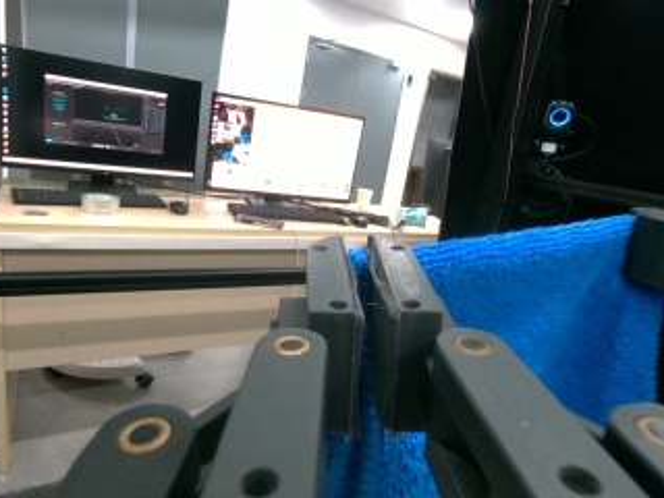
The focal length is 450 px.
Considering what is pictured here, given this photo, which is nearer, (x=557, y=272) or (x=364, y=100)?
(x=557, y=272)

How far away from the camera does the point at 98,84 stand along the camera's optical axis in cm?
140.8

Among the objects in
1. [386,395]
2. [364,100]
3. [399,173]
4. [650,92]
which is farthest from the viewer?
[399,173]

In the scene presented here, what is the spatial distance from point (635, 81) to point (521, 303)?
1.387 m

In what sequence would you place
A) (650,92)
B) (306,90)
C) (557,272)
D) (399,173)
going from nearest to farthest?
(557,272) → (650,92) → (306,90) → (399,173)

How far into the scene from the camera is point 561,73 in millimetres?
1401

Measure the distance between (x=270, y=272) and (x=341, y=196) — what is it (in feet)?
2.897

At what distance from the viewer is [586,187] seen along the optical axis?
132.6 centimetres

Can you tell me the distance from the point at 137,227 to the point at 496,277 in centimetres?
123.9

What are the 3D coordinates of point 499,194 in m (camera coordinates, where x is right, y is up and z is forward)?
(0.516, 0.170, 1.422)

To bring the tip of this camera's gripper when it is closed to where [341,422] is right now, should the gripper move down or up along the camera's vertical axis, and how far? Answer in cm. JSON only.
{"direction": "down", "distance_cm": 2.3}

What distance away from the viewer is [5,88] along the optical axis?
1.284 metres

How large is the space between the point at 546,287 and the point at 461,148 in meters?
1.327

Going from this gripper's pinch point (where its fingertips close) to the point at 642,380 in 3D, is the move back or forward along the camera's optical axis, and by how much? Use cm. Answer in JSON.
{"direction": "forward", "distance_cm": 6.3}

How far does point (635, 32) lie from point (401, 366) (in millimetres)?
1508

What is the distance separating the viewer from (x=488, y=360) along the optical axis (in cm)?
6.6

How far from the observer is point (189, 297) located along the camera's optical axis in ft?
4.538

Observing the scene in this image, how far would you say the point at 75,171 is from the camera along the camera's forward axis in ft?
4.764

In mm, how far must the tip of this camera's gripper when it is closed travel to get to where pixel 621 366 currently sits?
129

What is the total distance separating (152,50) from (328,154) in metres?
0.780

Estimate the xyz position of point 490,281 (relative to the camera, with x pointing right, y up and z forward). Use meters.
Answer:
(0.049, -0.010, 0.141)

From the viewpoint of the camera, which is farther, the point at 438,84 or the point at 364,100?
the point at 438,84

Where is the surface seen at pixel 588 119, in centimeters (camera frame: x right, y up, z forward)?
(74.8, 38.0, 135.0)

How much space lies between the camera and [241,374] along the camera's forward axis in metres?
1.927

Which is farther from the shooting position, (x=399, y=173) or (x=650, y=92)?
(x=399, y=173)

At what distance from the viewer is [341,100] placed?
4632 mm

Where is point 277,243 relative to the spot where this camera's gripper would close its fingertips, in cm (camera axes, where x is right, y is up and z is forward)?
(-18.1, 2.4, 132.3)
